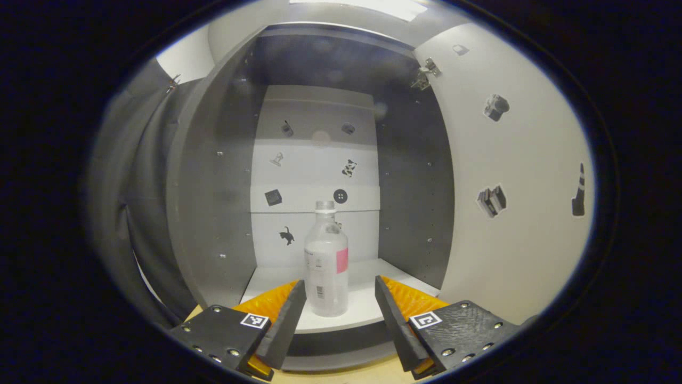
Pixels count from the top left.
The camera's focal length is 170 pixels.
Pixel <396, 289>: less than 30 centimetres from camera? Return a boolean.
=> true
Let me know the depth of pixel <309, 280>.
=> around 20.8 centimetres
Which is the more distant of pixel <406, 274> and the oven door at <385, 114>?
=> can't see any oven door
